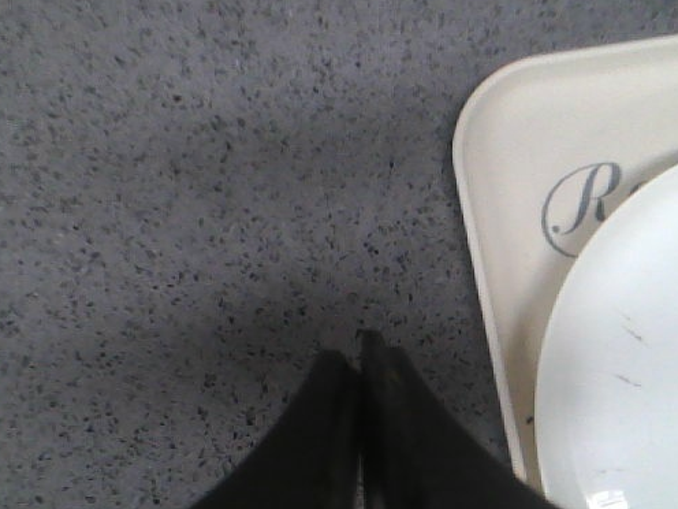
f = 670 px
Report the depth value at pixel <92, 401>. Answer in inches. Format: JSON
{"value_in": 8.8}
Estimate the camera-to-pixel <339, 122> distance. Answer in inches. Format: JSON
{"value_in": 9.3}
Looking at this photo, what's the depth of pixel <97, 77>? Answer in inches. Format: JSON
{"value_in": 9.5}
